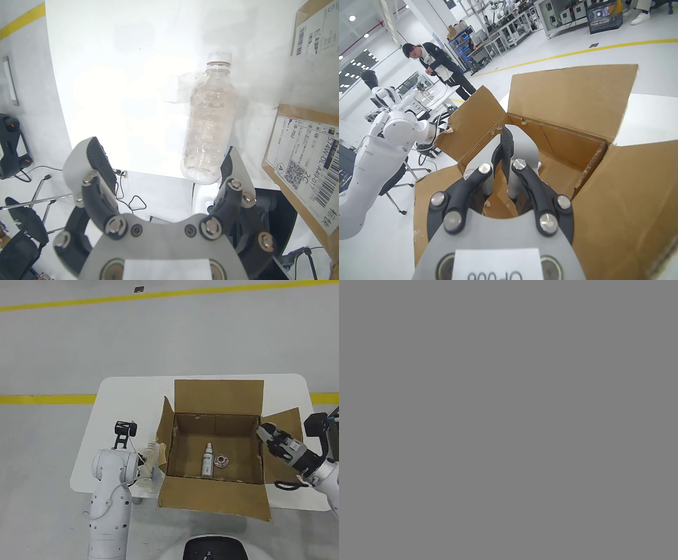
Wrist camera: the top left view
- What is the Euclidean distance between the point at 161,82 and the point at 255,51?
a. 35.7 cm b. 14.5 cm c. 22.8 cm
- b. 14.5 cm
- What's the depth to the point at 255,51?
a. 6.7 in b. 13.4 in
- a. 6.7 in
